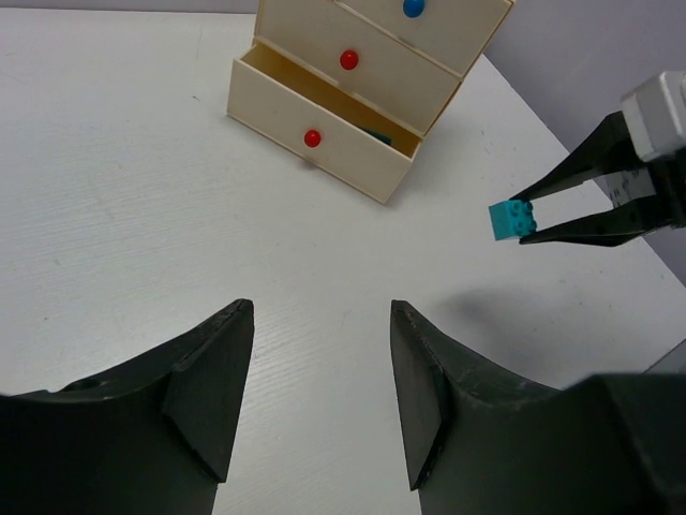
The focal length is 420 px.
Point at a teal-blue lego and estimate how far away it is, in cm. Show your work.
Position in the image: (512, 220)
Edge pixels: (492, 223), (531, 215)
Apparent span = sqrt((531 - 492)**2 + (223 - 215)**2) = 40 px
Physical span ~ 3.3 cm
Depth = focal length * physical span / apparent span = 420 * 3.3 / 40 = 34.6 cm
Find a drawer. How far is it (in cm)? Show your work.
Position in the image: (315, 32)
Edge pixels: (335, 83), (370, 25)
Apparent span = sqrt((370 - 335)**2 + (83 - 25)**2) = 68 px
Physical span ~ 7.5 cm
Depth = focal length * physical span / apparent span = 420 * 7.5 / 68 = 46.3 cm
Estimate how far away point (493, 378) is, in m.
0.078
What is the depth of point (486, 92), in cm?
74.5
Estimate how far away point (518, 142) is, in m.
0.694
